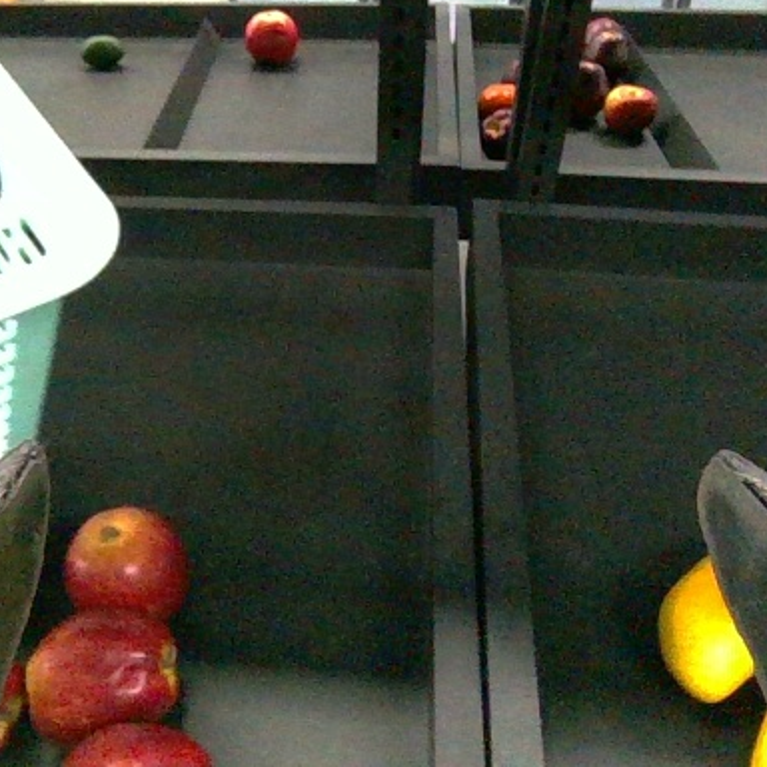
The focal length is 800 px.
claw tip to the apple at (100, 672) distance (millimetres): 419
